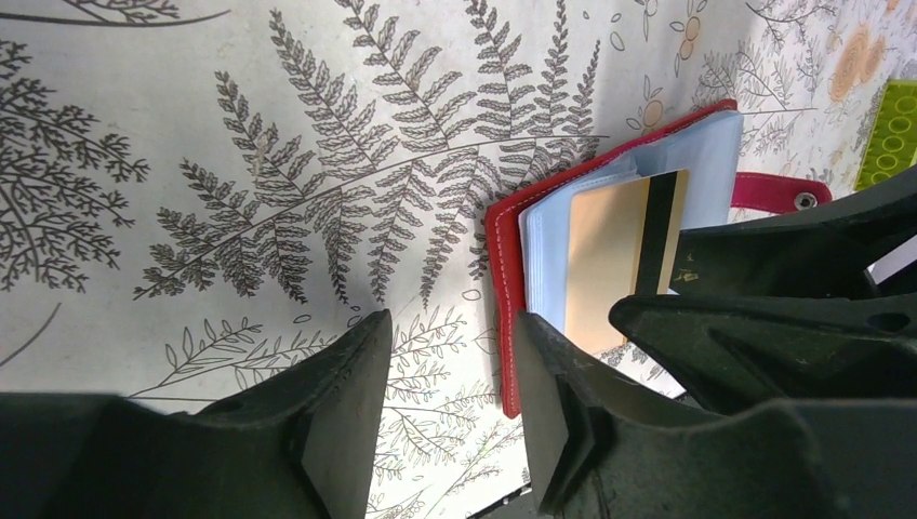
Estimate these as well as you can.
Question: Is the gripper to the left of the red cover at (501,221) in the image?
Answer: Yes.

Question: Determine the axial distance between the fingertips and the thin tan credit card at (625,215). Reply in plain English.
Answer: Projected onto the approach axis, the distance from the fingertips to the thin tan credit card at (625,215) comes to 5.3 centimeters.

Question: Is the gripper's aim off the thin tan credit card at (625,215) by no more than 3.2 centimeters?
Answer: No.

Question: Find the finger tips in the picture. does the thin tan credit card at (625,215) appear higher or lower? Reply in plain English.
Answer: The thin tan credit card at (625,215) is higher in the picture.

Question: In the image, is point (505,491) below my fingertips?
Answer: Yes.

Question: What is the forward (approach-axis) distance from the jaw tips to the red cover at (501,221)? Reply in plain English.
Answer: The remaining forward travel before the fingers are even with the red cover at (501,221) is 3.1 centimeters.

